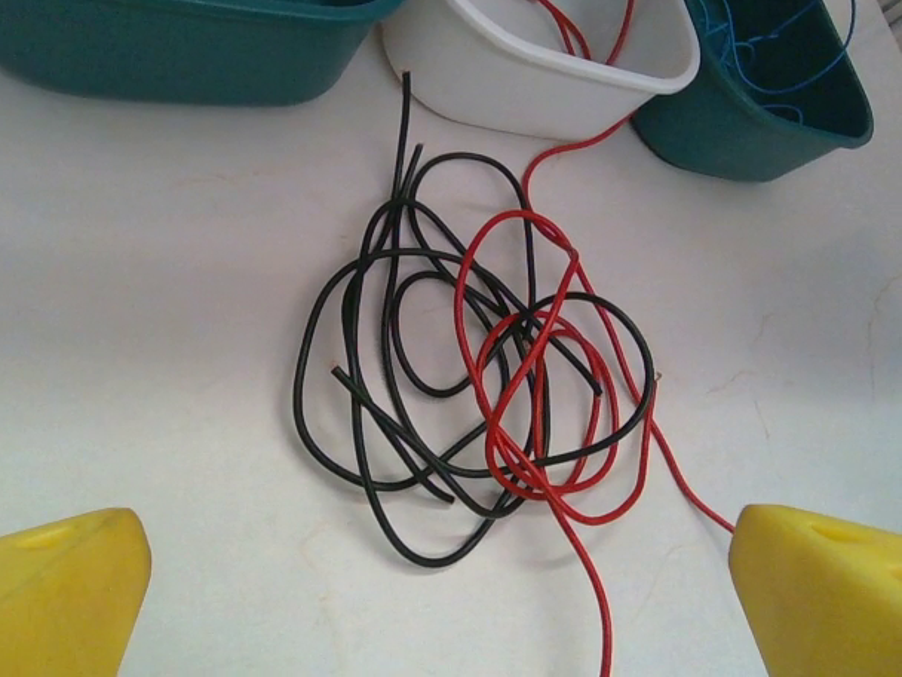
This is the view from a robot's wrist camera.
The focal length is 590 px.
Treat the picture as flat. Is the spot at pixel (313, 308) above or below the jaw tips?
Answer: above
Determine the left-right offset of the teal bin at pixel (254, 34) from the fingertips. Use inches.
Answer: left: 2.3in
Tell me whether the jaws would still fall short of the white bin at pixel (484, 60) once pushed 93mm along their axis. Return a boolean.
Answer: true
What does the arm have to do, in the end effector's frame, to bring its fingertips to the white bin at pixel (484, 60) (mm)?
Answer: right: 20mm, up: 65mm and forward: 196mm
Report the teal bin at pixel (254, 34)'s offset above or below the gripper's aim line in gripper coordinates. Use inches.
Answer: up: 2.9in
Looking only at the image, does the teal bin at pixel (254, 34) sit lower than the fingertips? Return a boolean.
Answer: false
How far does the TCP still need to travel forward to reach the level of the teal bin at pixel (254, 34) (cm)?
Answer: 14.1cm
